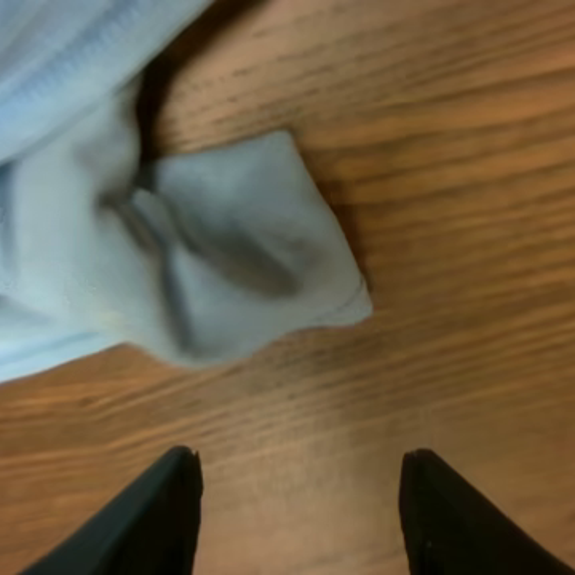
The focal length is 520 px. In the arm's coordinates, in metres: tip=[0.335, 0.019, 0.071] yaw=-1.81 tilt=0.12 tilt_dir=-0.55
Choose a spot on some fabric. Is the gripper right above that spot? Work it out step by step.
Fabric: at (0, 256)
Spot straight below the gripper: (290, 319)
Gap right in the image ~ -0.089 m
Gap up in the image ~ 0.023 m
Image right, in the arm's axes = (cos(yaw), sin(yaw)) = (cos(-1.81), sin(-1.81)) = (-0.237, -0.972)
Image up, in the arm's axes = (-sin(yaw), cos(yaw)) = (0.972, -0.237)
Move = gap right * image right + gap up * image up = -0.089 * (-0.237, -0.972) + 0.023 * (0.972, -0.237) = (0.043, 0.081) m
Goal = tip + move = (0.335, 0.019) + (0.043, 0.081) = (0.378, 0.100) m
Length of the move = sqrt(0.043**2 + 0.081**2) = 0.092 m
Lined up (within 0.02 m)? 0.092 >= 0.02, so no
